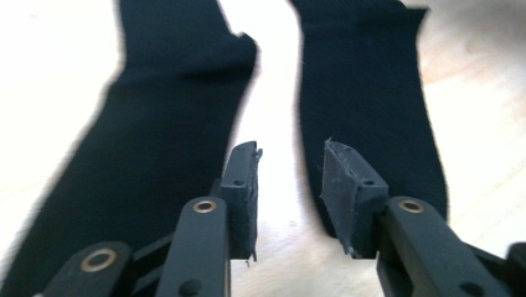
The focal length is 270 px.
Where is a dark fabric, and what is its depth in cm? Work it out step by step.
Pixel: (362, 105)
Endpoints: (301, 118), (423, 103)
Size in pixels = sqrt((423 - 301)**2 + (118 - 103)**2) = 123 px
True size ~ 8.0 cm
Depth = focal length * true size / size in pixels = 270 * 8.0 / 123 = 17.6 cm
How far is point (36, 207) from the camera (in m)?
0.134
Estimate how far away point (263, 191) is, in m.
0.144
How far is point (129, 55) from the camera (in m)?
0.182
